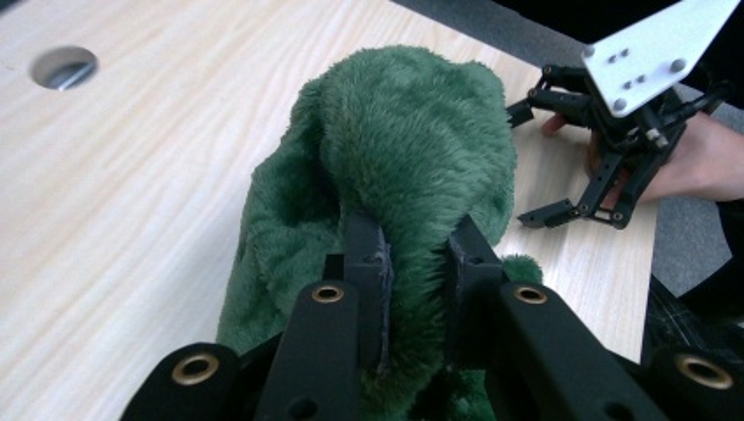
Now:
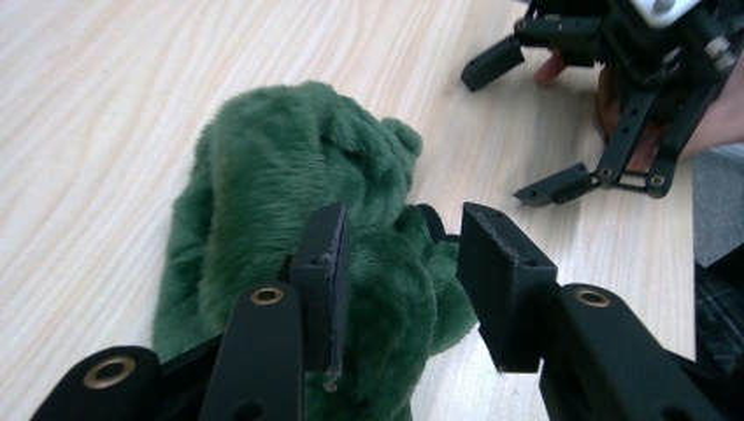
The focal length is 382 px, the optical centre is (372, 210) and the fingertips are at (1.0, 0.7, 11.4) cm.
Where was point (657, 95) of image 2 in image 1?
[623, 156]
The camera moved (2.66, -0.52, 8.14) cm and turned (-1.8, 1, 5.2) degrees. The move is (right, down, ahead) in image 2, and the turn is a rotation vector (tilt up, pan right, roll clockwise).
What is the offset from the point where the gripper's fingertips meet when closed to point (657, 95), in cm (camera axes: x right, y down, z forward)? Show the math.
Same point in image 1: (623, 156)
Lens distortion: small
With the camera's turn undone = (623, 156) rotated by (1.8, -1, -5.2) degrees = (609, 122)
Disparity in x = 609 - 657 = -48 px
Pixels from centre = 609 - 372 = 237 px
Depth = (focal length * move right - pixels from centre * move ahead) / disparity = (382 * 2.66 - 237 * 8.14) / (-48) = (1016.12 - 1929.18) / (-48) = -913.06 / (-48) = 19.0 cm
Right of the camera = (x - centre x) * depth / focal length = (657 - 372) * 19.0 / 382 = 14.2 cm
Down from the camera = (y - centre y) * depth / focal length = (95 - 210) * 19.0 / 382 = -5.7 cm
Offset = (right, down, depth) - fingertips = (14.2, -5.7, 19.0) - (1.0, 0.7, 11.4) = (13.2, -6.4, 7.6) cm
Between the fingers? no
